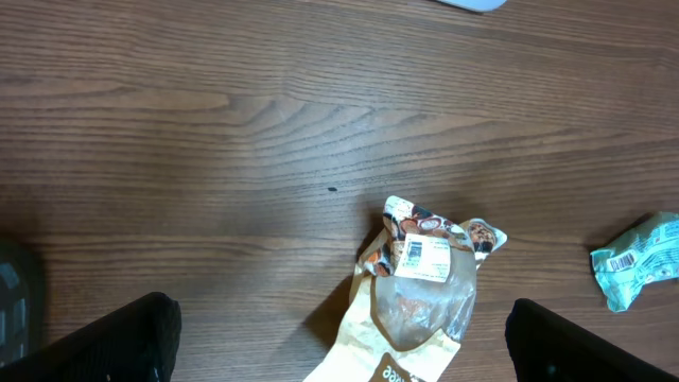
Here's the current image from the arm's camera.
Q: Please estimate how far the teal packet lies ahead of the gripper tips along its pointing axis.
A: 23.4 cm
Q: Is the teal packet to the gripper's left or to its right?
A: right
